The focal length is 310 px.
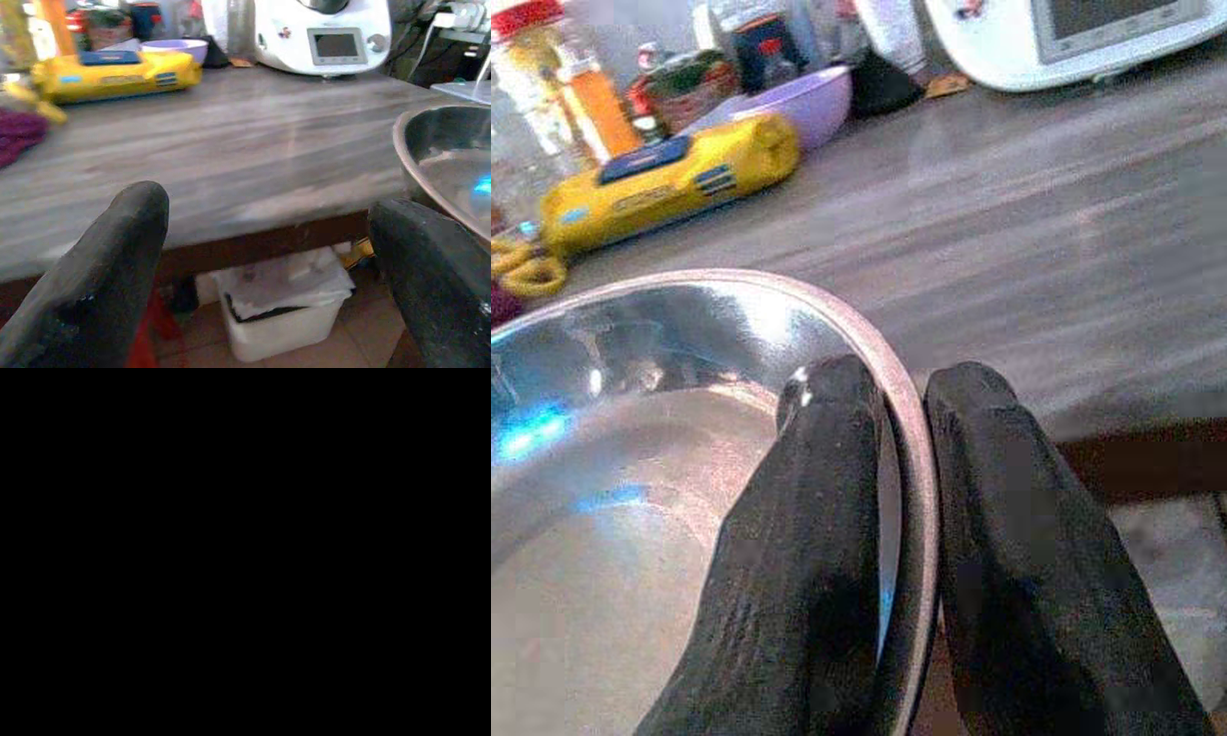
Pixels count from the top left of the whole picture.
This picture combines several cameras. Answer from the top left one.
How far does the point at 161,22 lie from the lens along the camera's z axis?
2.332 feet

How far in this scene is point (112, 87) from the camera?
0.47m

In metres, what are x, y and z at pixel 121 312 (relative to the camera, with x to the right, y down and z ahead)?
(-0.027, 0.028, 0.067)

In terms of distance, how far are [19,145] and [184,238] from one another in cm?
23.4

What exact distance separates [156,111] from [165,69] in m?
0.09

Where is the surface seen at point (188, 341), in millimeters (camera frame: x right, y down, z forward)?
(-171, 455, 895)

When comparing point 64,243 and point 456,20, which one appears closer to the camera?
point 64,243

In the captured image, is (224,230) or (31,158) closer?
(224,230)

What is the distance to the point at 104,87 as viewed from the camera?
0.47m

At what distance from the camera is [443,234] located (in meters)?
0.07

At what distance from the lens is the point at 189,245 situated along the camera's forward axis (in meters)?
0.23

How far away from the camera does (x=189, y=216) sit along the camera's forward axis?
9.85 inches

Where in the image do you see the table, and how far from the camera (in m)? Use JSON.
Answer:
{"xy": [192, 145], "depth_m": 0.359}

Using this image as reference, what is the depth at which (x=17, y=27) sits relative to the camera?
62.7 cm

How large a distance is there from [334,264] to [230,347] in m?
0.38

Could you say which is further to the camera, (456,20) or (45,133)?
(456,20)

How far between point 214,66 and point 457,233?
701 millimetres

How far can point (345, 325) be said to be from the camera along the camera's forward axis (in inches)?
36.95
